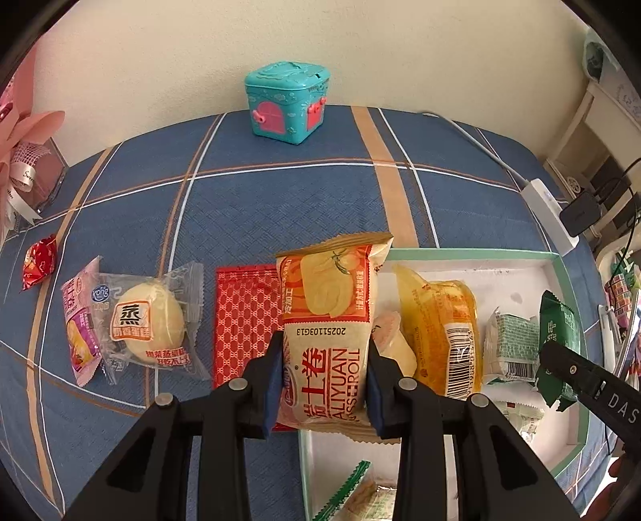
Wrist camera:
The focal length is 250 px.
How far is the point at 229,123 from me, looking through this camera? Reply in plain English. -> Close to 27.8 centimetres.
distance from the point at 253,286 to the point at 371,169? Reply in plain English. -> Roughly 16.7 centimetres.
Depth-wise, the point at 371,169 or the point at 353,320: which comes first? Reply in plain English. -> The closer one is the point at 353,320.
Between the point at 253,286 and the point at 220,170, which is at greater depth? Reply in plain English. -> It's the point at 220,170.
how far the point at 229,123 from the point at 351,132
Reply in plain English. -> roughly 16.8 centimetres
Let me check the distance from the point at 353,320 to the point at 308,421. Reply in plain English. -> They're about 4.7 centimetres apart.
